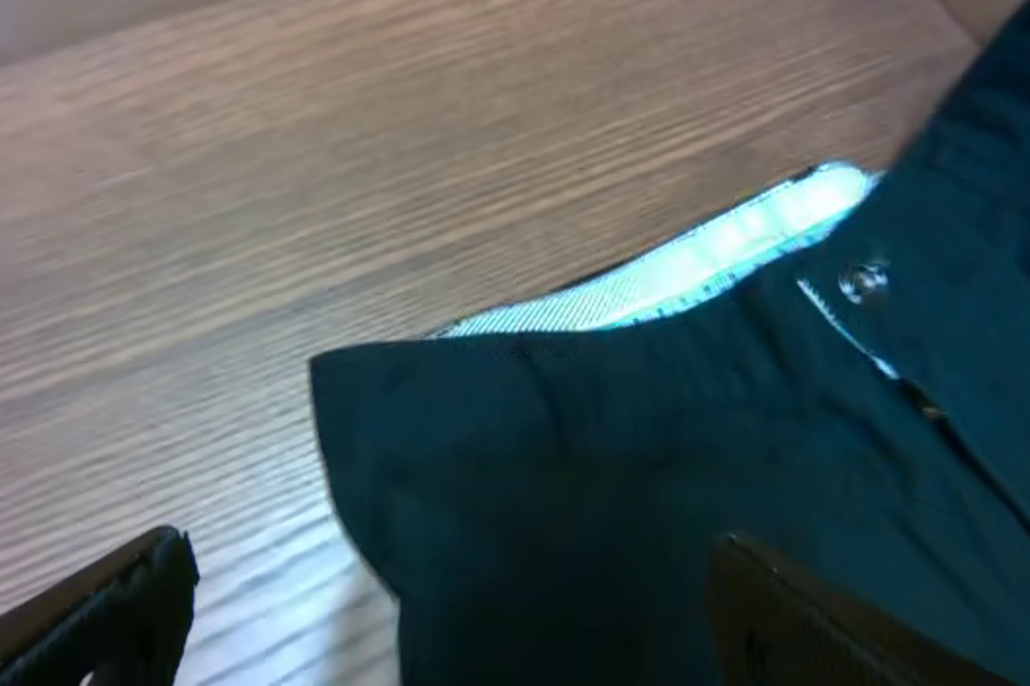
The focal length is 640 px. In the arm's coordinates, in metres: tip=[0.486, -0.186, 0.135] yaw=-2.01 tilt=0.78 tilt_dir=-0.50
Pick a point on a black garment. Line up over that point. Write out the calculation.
Black garment: pixel (552, 460)
Where the gripper would land: (425, 563)
Error right in the image ~ 0.041 m
Error up in the image ~ 0.033 m
Image right, in the arm's axes = (cos(yaw), sin(yaw)) = (cos(-2.01), sin(-2.01)) = (-0.425, -0.905)
Image up, in the arm's axes = (-sin(yaw), cos(yaw)) = (0.905, -0.425)
Move = error right * image right + error up * image up = 0.041 * (-0.425, -0.905) + 0.033 * (0.905, -0.425) = (0.012, -0.051) m
Goal = tip + move = (0.486, -0.186) + (0.012, -0.051) = (0.498, -0.237) m
Distance to move = sqrt(0.012**2 + (-0.051)**2) = 0.052 m
Lined up to begin with (within 0.02 m)? 0.052 >= 0.02, so no
